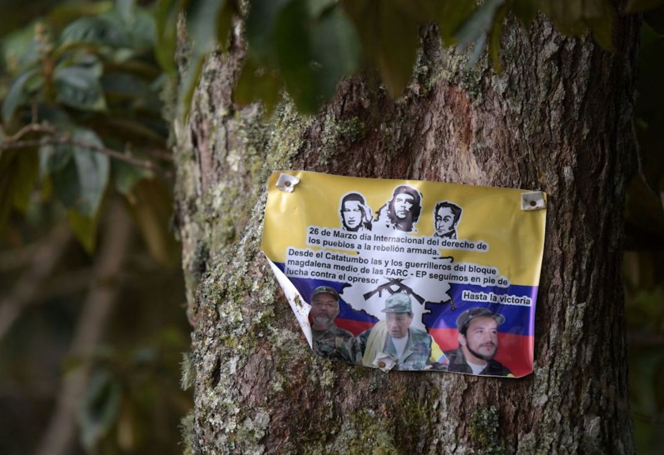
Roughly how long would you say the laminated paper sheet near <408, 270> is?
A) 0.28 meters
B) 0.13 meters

A

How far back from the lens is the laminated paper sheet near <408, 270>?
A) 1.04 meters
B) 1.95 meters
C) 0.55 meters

A

